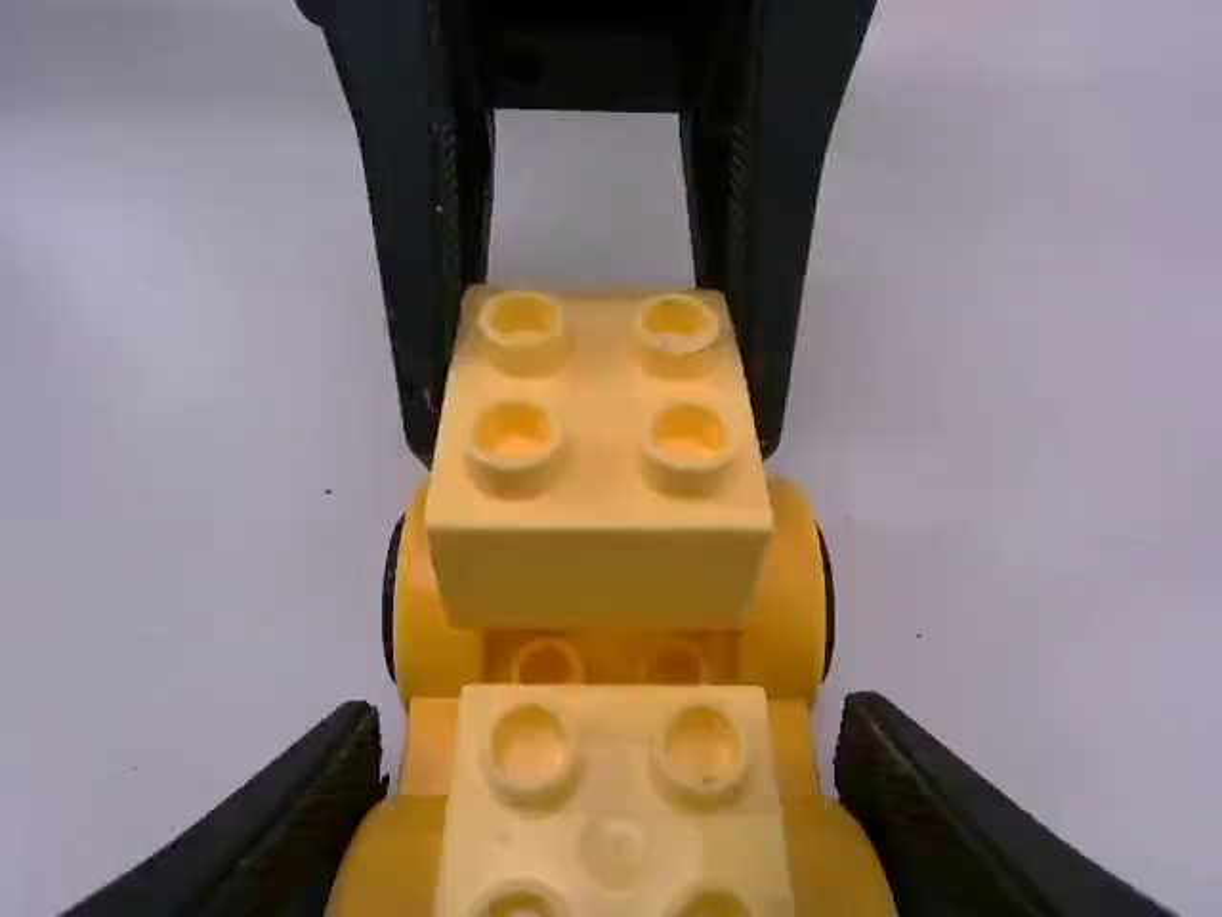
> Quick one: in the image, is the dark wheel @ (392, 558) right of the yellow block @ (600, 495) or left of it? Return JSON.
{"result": "left"}
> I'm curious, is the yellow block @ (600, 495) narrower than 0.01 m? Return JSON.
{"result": false}
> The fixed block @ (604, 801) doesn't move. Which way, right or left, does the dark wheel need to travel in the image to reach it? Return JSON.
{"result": "right"}
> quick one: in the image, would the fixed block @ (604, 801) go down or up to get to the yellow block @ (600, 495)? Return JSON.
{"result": "up"}
